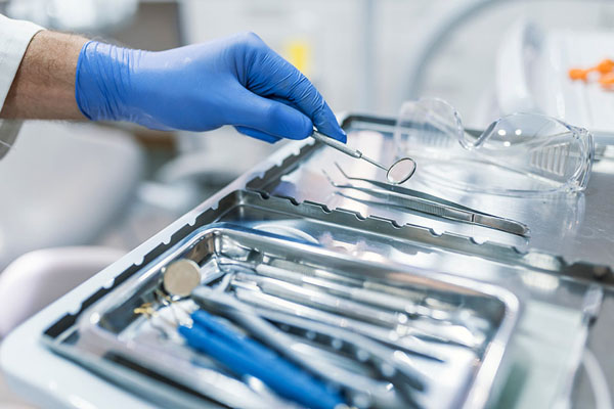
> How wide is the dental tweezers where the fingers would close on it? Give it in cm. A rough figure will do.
1 cm.
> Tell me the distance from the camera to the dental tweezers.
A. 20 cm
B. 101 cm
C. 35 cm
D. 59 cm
D
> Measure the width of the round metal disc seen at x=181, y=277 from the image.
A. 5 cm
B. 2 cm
B
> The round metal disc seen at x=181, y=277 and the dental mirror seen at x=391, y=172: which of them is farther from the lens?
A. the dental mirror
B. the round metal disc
A
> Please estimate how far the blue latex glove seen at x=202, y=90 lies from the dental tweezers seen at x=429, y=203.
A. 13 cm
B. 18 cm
B
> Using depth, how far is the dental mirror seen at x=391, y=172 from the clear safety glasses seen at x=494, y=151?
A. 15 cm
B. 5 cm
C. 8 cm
C
